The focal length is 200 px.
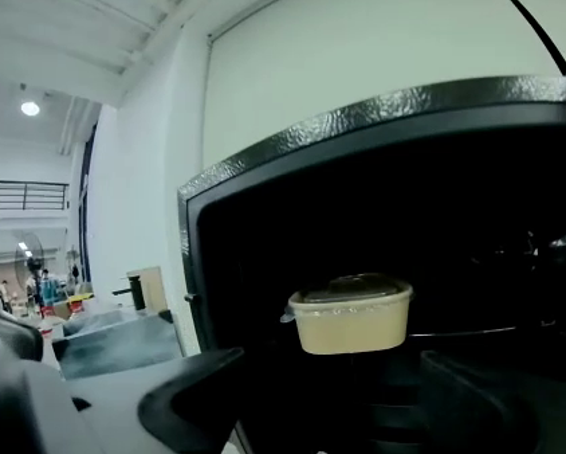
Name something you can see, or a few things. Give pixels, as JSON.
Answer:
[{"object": "dark lid", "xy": [356, 285]}]

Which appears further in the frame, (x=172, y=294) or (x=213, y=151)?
(x=213, y=151)

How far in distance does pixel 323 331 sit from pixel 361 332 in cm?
3.1

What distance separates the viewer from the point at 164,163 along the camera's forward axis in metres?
1.000

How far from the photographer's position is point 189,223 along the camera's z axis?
193 millimetres

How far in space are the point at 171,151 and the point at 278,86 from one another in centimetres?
62.6

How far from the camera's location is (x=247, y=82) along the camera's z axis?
1028 millimetres

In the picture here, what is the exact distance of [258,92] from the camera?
38.23 inches

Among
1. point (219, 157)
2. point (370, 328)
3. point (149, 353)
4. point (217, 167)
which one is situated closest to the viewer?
point (370, 328)

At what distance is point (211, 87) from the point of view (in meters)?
1.215

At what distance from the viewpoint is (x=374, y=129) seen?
0.099m

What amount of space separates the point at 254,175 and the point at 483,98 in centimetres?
14.8

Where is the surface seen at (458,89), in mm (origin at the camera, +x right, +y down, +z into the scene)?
(86, -78, 74)

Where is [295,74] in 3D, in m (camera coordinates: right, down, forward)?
(0.029, -0.708, 0.855)

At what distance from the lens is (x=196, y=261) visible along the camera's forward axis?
0.608ft

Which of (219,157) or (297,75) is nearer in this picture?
(297,75)

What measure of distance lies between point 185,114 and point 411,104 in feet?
4.478

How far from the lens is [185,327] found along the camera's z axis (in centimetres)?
87.8
